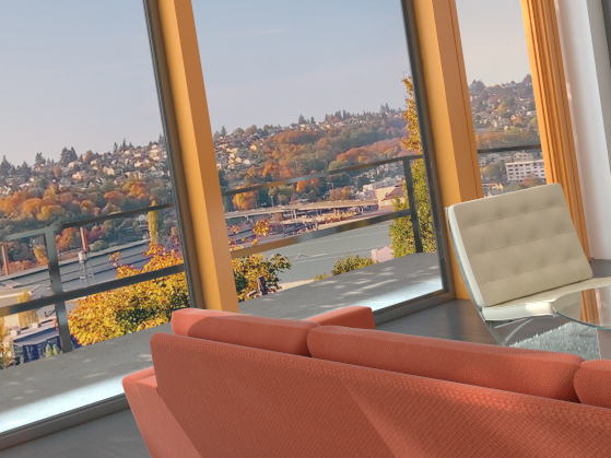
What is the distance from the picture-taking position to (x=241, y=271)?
5.56m

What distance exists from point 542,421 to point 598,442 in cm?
11

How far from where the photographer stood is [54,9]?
4844 mm

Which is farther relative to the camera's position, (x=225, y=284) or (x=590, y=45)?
(x=590, y=45)

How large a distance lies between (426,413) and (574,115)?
221 inches

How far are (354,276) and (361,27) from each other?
62.0 inches

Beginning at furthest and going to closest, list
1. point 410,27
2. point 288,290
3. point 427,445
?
point 410,27 > point 288,290 > point 427,445

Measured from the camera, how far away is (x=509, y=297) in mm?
4684

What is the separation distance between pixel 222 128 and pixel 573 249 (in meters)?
2.00

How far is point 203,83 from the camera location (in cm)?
518

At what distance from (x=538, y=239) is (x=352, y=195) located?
1.51m

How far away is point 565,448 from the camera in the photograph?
1.71 meters

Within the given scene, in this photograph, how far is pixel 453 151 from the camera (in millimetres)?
6381

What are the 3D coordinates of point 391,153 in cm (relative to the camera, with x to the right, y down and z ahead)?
(56, -49, 630)

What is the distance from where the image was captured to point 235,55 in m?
5.54

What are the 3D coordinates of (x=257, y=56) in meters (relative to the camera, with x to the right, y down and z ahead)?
(-0.28, -1.01, 5.64)

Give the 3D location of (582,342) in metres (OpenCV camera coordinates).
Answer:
(1.36, 0.56, 4.93)

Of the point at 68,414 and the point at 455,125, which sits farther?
the point at 455,125

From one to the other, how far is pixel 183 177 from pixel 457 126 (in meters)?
2.04

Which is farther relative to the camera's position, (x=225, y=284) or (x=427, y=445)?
(x=225, y=284)

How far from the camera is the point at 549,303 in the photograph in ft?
13.9

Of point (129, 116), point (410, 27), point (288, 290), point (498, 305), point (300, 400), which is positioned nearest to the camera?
point (300, 400)

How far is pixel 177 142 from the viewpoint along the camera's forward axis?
17.3ft
